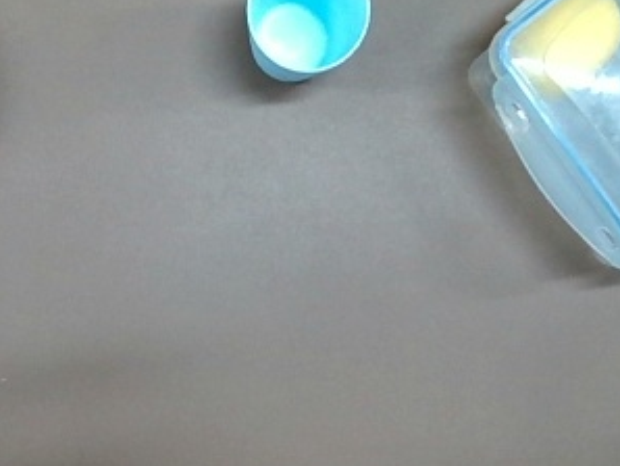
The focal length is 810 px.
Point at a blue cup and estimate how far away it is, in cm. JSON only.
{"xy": [308, 1], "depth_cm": 55.2}
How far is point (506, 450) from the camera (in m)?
0.605
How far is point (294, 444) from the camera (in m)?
0.601
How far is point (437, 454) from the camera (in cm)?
60.5
